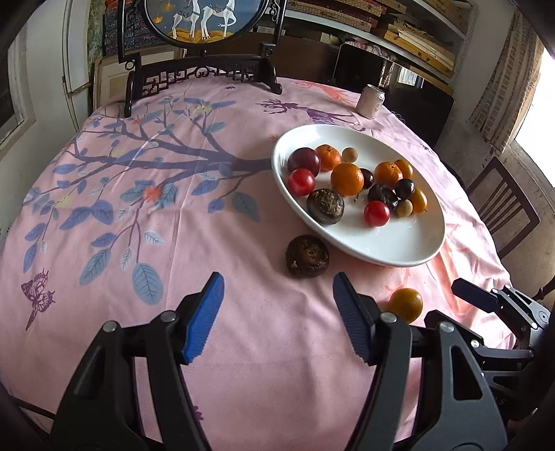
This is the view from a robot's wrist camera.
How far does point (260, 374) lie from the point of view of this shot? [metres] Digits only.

0.128

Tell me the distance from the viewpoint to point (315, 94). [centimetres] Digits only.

53.5

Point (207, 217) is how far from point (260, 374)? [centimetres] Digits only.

15.2

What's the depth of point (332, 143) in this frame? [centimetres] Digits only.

31.9

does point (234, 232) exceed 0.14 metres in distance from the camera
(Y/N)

Y

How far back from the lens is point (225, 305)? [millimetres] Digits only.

158

